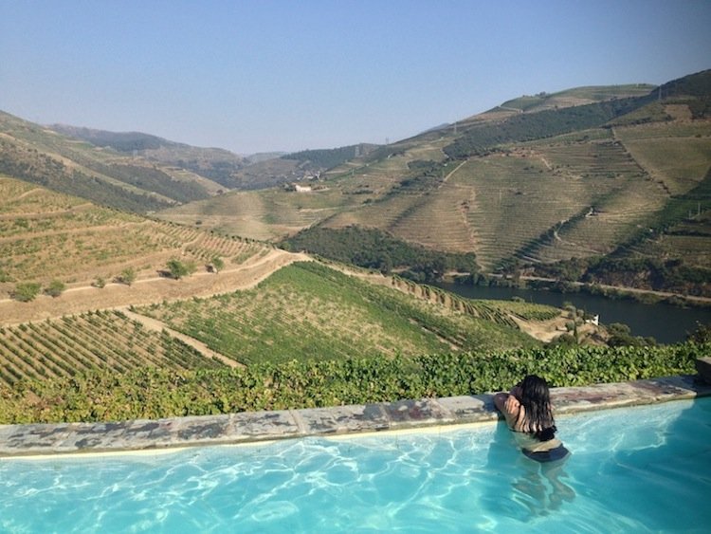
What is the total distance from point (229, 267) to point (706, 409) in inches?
1702

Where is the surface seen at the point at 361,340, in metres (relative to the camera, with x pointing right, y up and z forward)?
(0.47, -5.57, 39.84)

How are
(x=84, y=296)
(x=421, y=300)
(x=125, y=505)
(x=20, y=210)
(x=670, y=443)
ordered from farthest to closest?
(x=421, y=300) → (x=20, y=210) → (x=84, y=296) → (x=670, y=443) → (x=125, y=505)

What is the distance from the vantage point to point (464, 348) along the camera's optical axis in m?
42.4

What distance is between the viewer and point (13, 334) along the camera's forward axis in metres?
28.9

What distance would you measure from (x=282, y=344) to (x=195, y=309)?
8.06 m

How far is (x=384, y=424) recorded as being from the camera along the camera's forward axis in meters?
7.01

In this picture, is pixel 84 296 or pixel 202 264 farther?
pixel 202 264

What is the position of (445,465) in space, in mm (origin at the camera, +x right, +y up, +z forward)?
(1198, -2649, 6984)

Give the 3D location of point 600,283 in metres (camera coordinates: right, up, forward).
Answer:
(37.21, -2.45, 79.31)

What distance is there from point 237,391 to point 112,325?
27861 millimetres

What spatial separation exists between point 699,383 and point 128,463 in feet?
27.8

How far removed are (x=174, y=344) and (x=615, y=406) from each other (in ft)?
93.8

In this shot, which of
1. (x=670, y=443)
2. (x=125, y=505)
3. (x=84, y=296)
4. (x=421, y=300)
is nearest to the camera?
(x=125, y=505)

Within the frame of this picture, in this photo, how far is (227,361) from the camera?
30984mm

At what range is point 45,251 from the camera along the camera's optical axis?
39.8m

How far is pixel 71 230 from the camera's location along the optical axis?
44.4 m

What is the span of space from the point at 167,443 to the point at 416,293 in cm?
5504

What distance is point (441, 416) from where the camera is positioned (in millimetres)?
7184

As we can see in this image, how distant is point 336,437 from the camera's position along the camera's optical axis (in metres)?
6.86

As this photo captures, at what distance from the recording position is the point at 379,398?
8.30 m

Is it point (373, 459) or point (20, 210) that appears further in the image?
point (20, 210)

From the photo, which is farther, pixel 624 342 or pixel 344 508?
pixel 624 342
